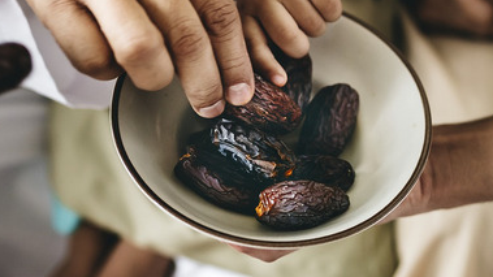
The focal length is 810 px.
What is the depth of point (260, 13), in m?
0.420
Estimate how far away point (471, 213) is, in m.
0.518
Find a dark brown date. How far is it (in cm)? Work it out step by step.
Location: (299, 204)
Edges: (255, 208), (349, 199)
Size in the image = sqrt((349 - 255)^2 + (208 - 199)^2) = 94 px
Actual size ≈ 4.5 cm
Distance from the camera = focal length * actual size / size in the image = 810 * 4.5 / 94 = 38.8 cm
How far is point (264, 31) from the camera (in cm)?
42.1
